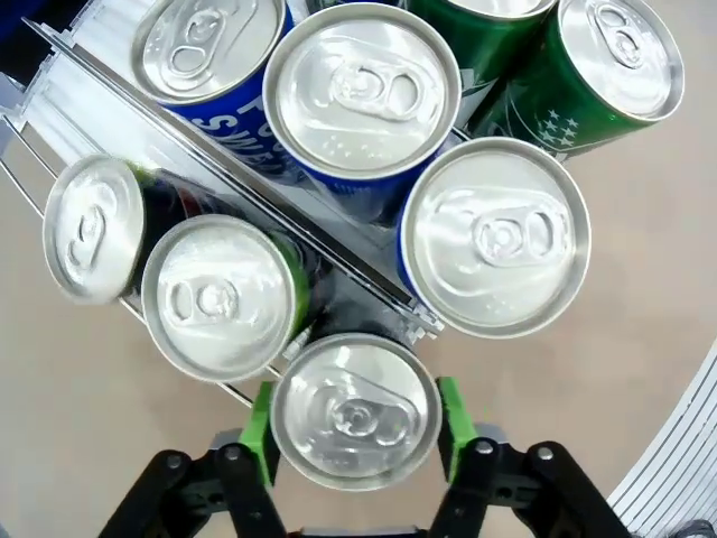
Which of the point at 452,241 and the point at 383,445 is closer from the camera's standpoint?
the point at 452,241

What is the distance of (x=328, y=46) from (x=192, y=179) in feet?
0.561

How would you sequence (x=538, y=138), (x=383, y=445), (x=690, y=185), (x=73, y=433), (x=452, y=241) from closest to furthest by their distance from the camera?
(x=452, y=241) → (x=383, y=445) → (x=538, y=138) → (x=690, y=185) → (x=73, y=433)

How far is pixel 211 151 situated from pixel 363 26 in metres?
0.172

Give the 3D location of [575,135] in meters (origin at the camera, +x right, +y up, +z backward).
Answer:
(0.078, 0.050, -0.125)

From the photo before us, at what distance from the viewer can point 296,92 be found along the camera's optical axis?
0.325 feet

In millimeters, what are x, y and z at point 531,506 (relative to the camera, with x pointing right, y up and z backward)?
(48, -65, -92)

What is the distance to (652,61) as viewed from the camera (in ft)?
0.316

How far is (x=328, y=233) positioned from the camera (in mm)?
236

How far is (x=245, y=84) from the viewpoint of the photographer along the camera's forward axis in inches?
4.03

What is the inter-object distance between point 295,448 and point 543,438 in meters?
0.205

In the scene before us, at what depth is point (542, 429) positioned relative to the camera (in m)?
0.246

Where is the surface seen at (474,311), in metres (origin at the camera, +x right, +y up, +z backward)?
(0.029, -0.010, -0.100)

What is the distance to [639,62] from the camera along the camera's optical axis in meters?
0.095

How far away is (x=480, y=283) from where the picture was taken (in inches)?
3.91

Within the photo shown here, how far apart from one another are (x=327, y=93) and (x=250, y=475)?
0.099 meters

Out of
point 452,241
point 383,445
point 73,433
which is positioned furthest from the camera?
point 73,433

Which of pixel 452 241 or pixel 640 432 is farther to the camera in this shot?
pixel 640 432

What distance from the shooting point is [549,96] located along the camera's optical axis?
11.7 cm

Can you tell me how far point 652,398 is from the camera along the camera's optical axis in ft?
0.796

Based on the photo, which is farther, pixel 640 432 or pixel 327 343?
pixel 640 432

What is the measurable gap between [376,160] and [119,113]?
239 millimetres

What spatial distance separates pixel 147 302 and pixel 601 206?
0.874 feet
